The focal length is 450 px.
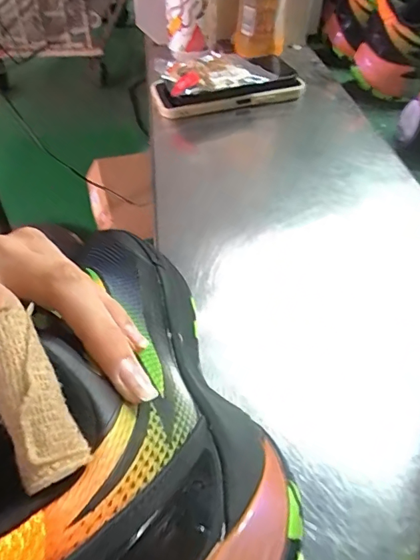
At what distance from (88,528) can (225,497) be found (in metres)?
0.048

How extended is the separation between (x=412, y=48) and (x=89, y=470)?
0.577 meters

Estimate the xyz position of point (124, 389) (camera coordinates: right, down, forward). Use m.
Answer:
(-0.028, 0.035, 0.149)

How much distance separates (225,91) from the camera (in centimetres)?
47.2

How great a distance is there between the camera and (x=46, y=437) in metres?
0.122

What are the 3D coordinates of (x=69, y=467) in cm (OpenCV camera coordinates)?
(-3.7, 4.9, 12.2)

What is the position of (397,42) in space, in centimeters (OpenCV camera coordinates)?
(22.1, -28.1, 52.1)

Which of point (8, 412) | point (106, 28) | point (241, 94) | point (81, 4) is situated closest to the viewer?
point (8, 412)

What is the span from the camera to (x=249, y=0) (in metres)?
0.522

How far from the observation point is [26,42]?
177.8cm

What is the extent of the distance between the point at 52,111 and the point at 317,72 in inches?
67.81

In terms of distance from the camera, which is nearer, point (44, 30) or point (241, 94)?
point (241, 94)

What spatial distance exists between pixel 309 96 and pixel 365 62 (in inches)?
4.16

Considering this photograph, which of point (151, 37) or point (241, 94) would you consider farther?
point (151, 37)

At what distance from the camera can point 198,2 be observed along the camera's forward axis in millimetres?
522

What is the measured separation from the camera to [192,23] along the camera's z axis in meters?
0.540

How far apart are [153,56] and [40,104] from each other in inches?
62.25

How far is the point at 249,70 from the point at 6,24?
173.8 cm

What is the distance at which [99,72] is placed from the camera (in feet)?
6.114

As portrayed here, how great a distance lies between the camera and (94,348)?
154 millimetres

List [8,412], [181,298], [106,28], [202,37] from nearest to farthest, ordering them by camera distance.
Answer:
[8,412] → [181,298] → [202,37] → [106,28]

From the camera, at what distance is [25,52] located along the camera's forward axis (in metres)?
1.781

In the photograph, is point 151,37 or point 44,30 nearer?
point 151,37
